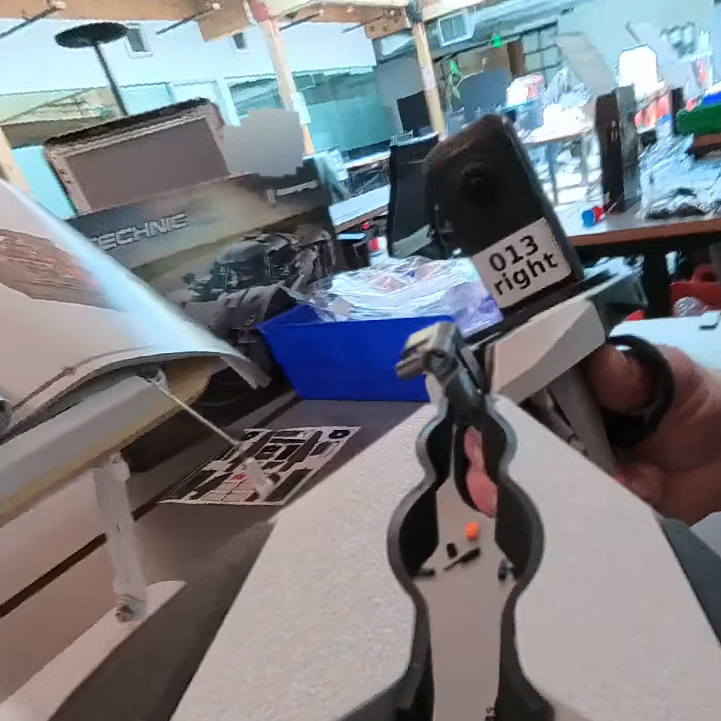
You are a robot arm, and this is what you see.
closer: pixel (606, 365) or pixel (583, 533) - Pixel (583, 533)
camera depth of pixel (329, 664) - 6.9 centimetres
pixel (406, 469) depth estimate - 10.5 centimetres
